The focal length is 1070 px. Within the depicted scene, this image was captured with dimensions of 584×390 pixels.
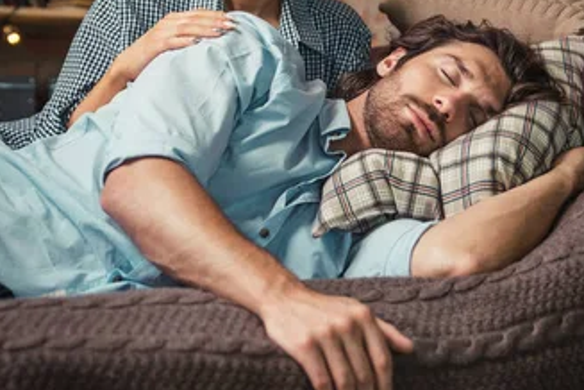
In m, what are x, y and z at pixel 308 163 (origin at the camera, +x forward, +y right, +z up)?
(1.45, 0.02, 0.04)

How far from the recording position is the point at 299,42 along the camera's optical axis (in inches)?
81.2

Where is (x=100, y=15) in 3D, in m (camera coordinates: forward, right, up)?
(2.04, -0.37, 0.34)

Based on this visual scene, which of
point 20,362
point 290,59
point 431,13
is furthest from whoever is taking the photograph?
point 431,13

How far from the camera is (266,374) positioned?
0.97m

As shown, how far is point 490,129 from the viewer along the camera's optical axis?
1451mm

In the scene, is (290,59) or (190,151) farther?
(290,59)

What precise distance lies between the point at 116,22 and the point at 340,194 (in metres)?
0.82

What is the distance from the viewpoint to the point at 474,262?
1198 millimetres

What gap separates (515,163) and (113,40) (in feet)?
3.02

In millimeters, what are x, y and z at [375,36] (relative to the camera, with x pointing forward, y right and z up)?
(3854, 306, 576)

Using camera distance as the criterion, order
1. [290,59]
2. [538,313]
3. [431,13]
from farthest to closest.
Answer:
1. [431,13]
2. [290,59]
3. [538,313]

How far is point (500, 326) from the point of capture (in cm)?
106

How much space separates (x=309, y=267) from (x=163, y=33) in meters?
0.46

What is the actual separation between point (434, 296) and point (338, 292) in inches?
3.9

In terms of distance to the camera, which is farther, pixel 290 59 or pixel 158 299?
pixel 290 59

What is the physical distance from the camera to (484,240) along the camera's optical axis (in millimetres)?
1213

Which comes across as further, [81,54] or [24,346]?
[81,54]

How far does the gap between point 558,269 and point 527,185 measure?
0.78 feet

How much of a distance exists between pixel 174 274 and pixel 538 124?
1.94 ft

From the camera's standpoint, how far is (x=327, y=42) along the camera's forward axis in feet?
6.95

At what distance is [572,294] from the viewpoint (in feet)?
3.63

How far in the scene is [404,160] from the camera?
142cm
